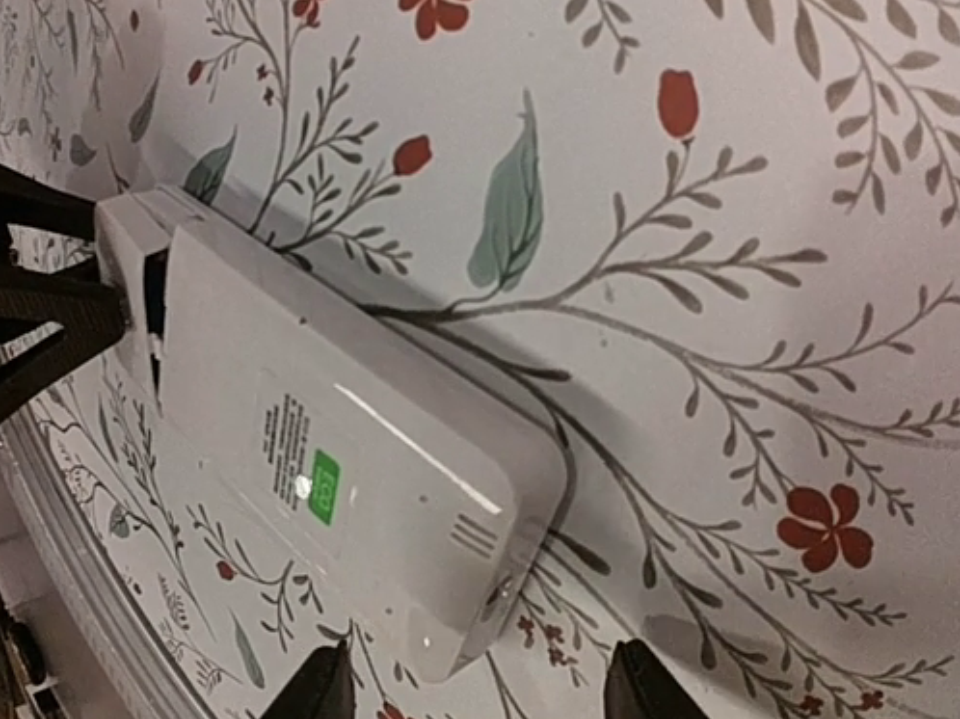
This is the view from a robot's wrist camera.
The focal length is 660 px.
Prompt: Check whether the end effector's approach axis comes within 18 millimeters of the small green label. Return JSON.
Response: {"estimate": false}

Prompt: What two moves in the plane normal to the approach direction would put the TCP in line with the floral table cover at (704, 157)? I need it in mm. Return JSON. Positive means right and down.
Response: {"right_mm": 30, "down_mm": -74}

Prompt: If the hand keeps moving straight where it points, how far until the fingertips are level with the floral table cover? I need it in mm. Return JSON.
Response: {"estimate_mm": 22}

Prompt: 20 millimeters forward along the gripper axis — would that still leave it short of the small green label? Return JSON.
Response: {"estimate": true}

